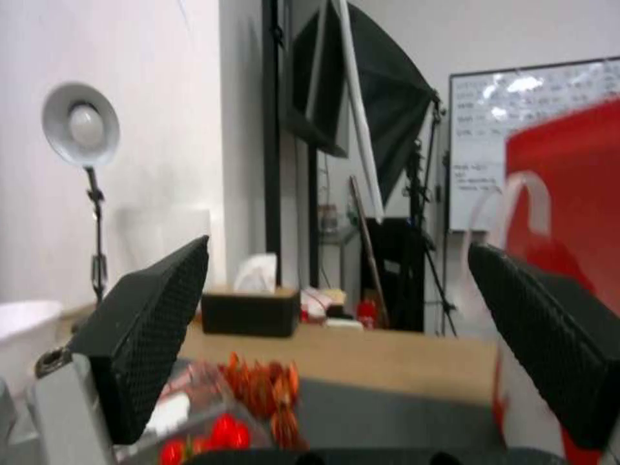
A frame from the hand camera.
From where the camera sits, does the spot at pixel 422,103 lie nearer than the spot at pixel 270,392?
[a] Yes [b] No
-> b
From where the camera sits, does the spot at pixel 592,26 lie nearer than the spot at pixel 255,320?
[a] Yes [b] No
-> b
From where the camera sits, does the spot at pixel 456,144 lie nearer than the spot at pixel 270,70?
[a] No [b] Yes
-> a
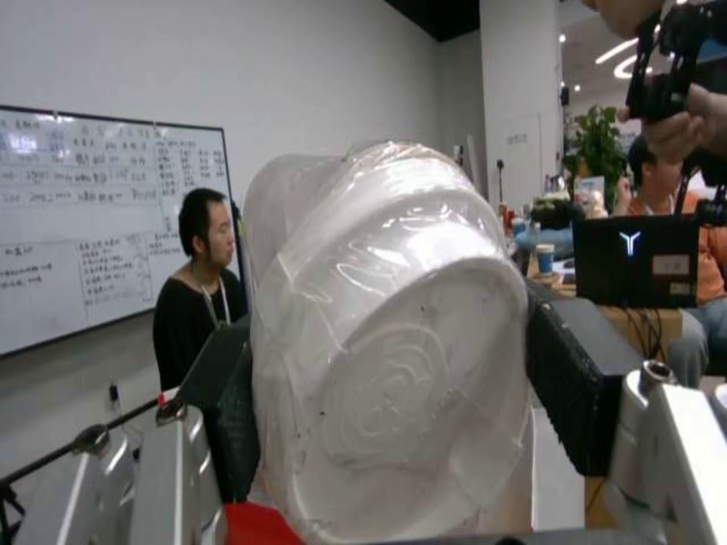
From where the camera sits, does the spot at pixel 666,341 lie nearer than the spot at pixel 421,41?
[a] Yes [b] No
-> a
From where the camera sits, does the spot at pixel 356,38 lie nearer than the spot at pixel 143,160?
[a] No [b] Yes
-> a
From where the camera sits, does the spot at pixel 395,93 lie nearer than the spot at pixel 251,162?
[a] No [b] Yes
-> a
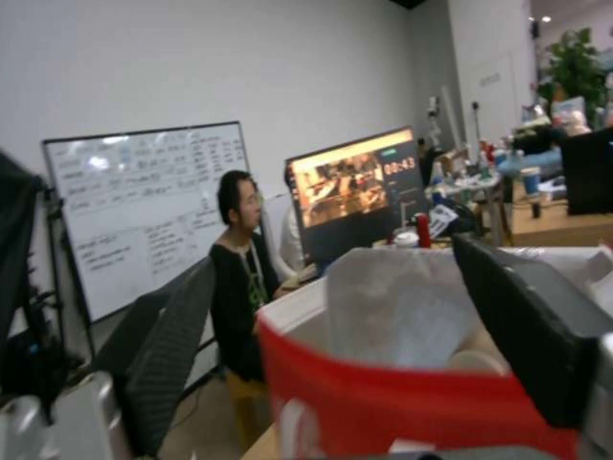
From where the camera sits, does the spot at pixel 276,218 lie nearer than the spot at pixel 565,213?
[a] Yes [b] No
-> b
From where the camera sits, does the spot at pixel 136,47 lie nearer than the spot at pixel 343,236?
[a] No [b] Yes
-> a
From where the camera sits, does the spot at pixel 258,20 lie nearer than the spot at pixel 491,53?
[a] No [b] Yes
-> b
